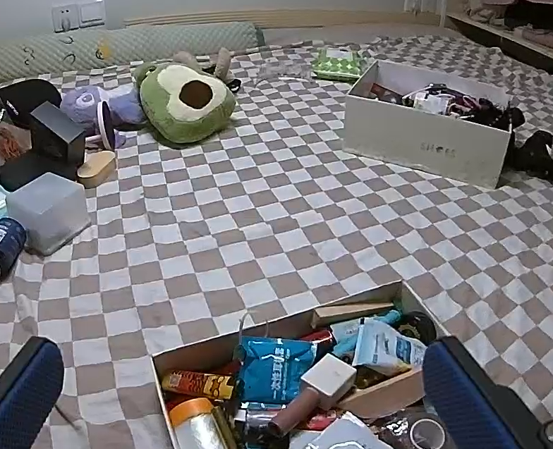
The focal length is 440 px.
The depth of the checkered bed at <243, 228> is 23.9 in.
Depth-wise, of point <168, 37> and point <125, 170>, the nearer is point <125, 170>.
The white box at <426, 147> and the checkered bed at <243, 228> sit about 14.7 in from each other.
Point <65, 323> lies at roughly 17.3 in from the camera.
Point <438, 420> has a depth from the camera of 11.9 in.
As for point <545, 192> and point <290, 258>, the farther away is point <545, 192>.
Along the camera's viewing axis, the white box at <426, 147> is 29.2 in out.
